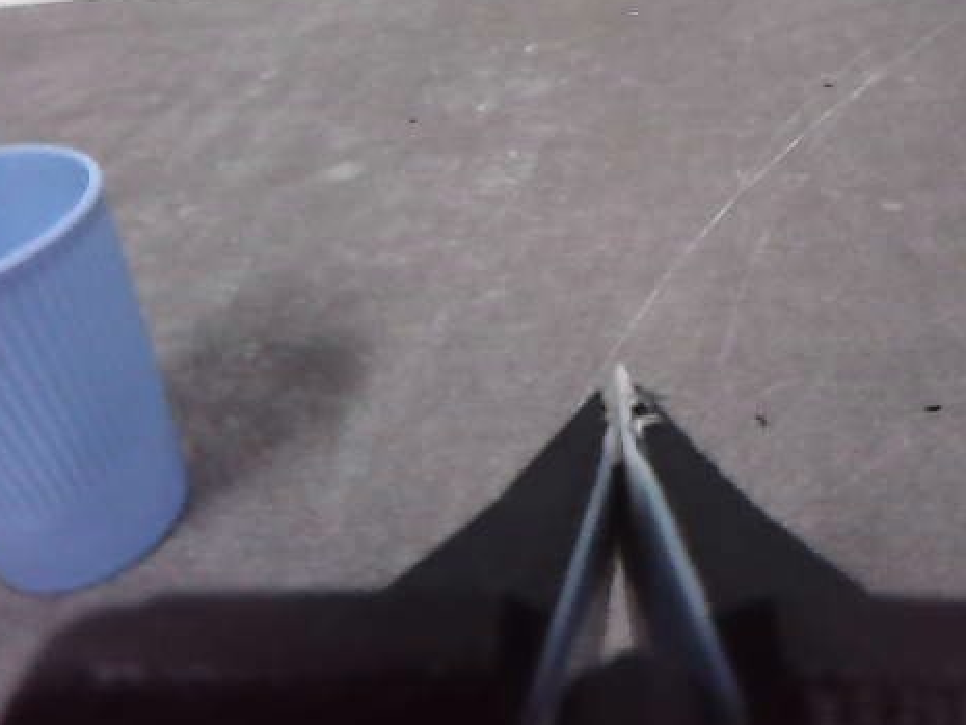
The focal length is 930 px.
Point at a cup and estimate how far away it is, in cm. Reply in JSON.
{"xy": [61, 464], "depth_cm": 24.5}
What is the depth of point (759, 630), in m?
0.062
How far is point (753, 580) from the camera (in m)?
0.081
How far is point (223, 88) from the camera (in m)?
0.563
